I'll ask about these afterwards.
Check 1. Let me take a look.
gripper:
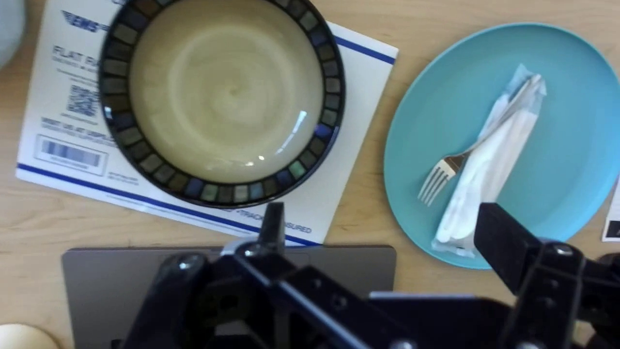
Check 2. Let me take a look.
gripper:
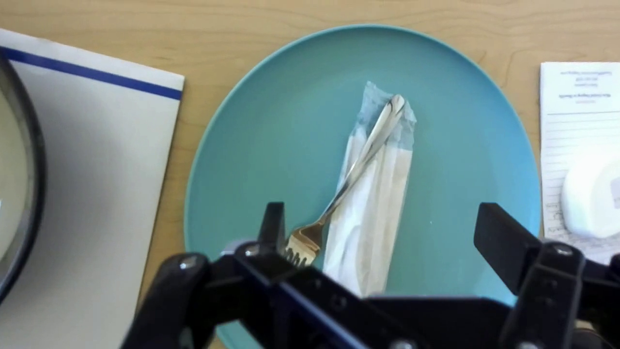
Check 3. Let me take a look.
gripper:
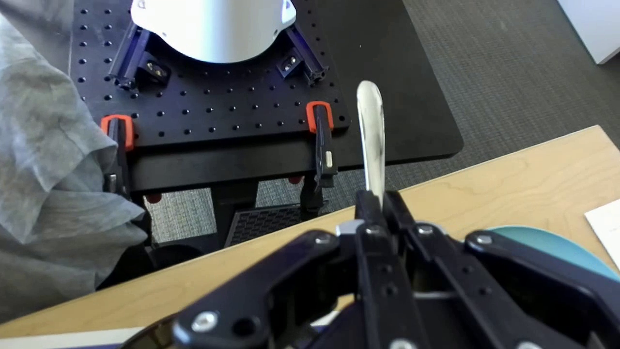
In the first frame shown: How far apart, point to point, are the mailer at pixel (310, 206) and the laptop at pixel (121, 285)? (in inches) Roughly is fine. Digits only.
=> 9
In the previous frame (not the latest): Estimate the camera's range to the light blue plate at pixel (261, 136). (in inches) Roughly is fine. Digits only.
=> 9
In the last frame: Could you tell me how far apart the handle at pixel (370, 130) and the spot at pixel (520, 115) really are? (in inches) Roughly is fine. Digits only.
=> 75
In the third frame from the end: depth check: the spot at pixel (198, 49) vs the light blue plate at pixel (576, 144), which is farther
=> light blue plate at pixel (576, 144)
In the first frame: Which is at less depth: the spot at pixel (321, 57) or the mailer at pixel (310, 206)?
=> spot at pixel (321, 57)
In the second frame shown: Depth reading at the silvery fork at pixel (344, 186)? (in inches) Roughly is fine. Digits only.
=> 10
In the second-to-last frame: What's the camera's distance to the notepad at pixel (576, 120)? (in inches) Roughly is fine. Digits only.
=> 12
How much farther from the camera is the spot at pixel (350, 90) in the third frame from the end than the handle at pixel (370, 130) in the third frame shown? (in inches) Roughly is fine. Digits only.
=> 7
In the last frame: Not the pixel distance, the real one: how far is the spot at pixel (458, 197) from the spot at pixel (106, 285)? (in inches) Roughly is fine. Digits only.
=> 14
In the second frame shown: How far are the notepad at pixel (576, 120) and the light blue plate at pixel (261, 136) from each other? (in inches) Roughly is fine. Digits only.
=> 11
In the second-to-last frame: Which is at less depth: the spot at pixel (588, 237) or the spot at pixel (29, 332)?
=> spot at pixel (29, 332)
